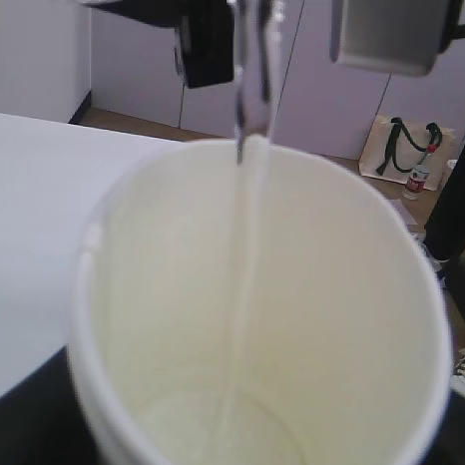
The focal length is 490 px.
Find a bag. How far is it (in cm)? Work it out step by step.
Position in the image: (396, 145)
Edge pixels: (366, 142), (447, 159)
Size in pixels = √((447 - 366)² + (159 - 142)²) = 83 px
True size ≈ 33.4 cm
Distance = focal length × true size / size in pixels = 490 × 33.4 / 83 = 197.2 cm
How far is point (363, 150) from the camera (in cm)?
208.2
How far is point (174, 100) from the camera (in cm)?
201.1
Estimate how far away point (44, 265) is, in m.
0.318
